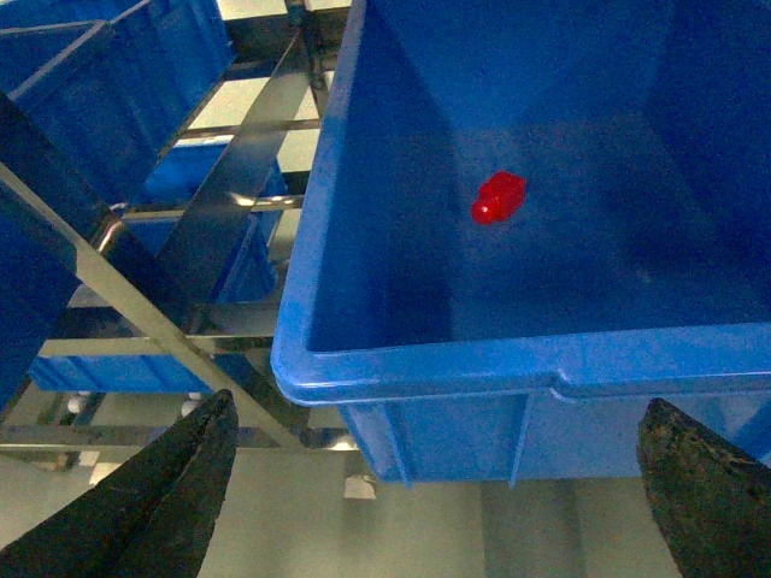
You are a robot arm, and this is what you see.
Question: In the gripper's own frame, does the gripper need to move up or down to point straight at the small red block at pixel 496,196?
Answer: down

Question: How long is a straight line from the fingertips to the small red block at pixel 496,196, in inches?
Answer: 16.7 in

